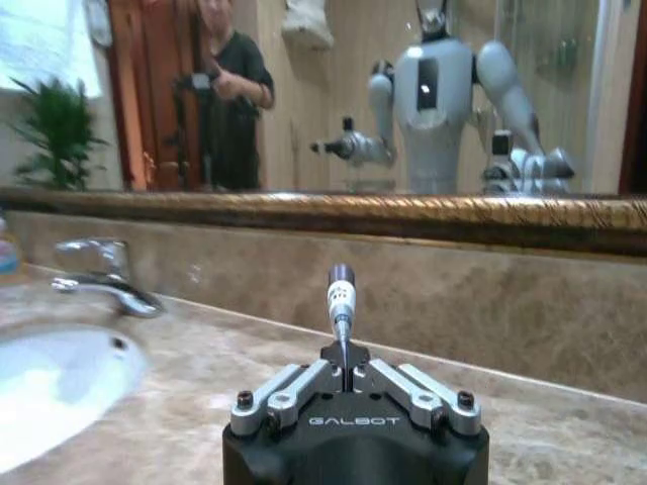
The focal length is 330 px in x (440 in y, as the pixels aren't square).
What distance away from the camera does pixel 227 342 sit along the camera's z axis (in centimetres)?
55.7

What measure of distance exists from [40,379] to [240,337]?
0.968 feet

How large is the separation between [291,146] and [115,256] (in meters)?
2.110

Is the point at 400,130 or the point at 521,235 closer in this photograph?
the point at 521,235

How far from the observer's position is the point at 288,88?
101.04 inches

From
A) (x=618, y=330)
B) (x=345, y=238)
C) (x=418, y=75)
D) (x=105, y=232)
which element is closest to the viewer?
(x=618, y=330)

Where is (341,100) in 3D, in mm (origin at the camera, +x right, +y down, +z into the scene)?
(136, -1038, 3058)

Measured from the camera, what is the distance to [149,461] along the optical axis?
1.135ft

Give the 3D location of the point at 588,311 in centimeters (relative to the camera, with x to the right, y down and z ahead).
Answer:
(30.8, 5.5, 38.3)

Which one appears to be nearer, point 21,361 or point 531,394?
point 531,394

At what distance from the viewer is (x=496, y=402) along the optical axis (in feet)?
1.293

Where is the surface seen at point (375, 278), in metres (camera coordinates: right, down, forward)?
(0.075, 0.033, 0.501)

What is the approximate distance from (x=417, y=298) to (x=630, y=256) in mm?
239

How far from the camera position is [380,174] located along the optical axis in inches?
54.00

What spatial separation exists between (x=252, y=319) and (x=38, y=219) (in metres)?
0.539

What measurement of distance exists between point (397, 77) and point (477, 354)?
103.2 centimetres

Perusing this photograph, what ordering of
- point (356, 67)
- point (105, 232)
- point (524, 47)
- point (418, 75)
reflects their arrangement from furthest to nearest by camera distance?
1. point (356, 67)
2. point (524, 47)
3. point (418, 75)
4. point (105, 232)

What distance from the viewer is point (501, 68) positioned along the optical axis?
3.637ft

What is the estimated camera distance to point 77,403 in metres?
0.441

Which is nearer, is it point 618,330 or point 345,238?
point 618,330

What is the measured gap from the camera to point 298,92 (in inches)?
106.60

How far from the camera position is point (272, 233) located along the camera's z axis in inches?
22.78

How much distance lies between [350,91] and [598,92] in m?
1.845
